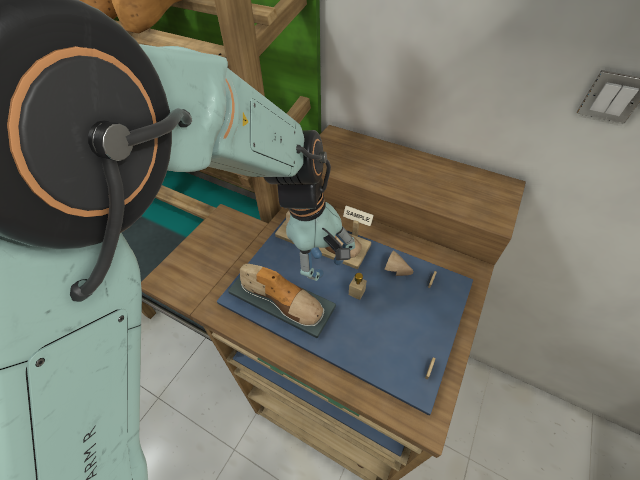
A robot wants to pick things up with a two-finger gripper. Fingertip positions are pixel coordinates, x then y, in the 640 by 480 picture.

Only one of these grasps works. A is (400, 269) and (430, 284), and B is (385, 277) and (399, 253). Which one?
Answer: B

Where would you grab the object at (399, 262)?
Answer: [[385, 279], [406, 256]]

